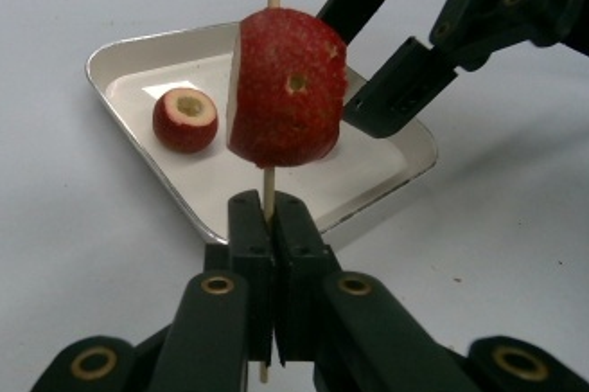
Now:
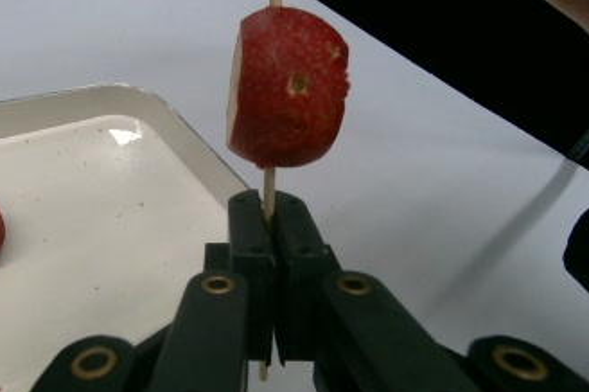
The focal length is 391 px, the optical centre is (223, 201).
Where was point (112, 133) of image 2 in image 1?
hidden
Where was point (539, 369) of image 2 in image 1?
on the gripper
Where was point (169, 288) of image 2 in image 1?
[345, 179]
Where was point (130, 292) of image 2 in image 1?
[316, 179]
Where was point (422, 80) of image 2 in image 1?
hidden
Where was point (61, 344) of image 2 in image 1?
hidden
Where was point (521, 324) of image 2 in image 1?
out of view
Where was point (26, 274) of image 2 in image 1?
[234, 161]
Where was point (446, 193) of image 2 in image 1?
[557, 124]
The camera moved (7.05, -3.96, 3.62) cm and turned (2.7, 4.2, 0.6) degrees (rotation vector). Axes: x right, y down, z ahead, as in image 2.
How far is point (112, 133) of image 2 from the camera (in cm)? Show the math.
Same point in image 1: hidden, so can't triangulate
Depth ≈ 22.5 cm
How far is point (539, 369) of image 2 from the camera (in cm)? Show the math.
Same point in image 1: it moves with the camera, so can't triangulate
Depth ≈ 5.3 cm
